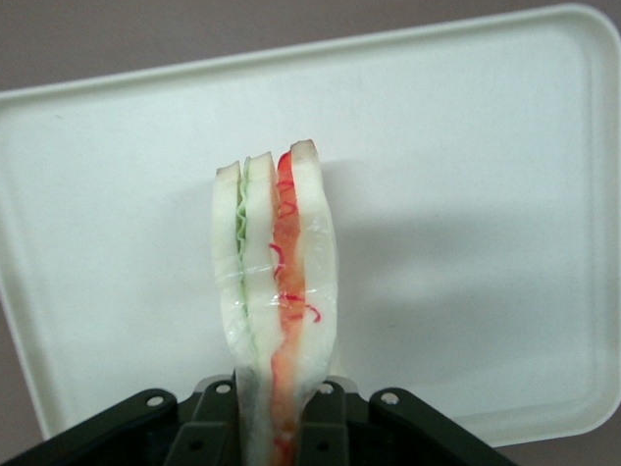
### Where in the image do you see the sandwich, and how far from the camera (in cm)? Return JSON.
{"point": [277, 291], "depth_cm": 12.9}

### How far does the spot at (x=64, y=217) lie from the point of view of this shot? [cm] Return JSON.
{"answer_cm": 23.2}

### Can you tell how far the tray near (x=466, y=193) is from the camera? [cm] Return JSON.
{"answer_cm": 23.4}

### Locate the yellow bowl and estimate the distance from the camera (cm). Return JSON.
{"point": null, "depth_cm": null}

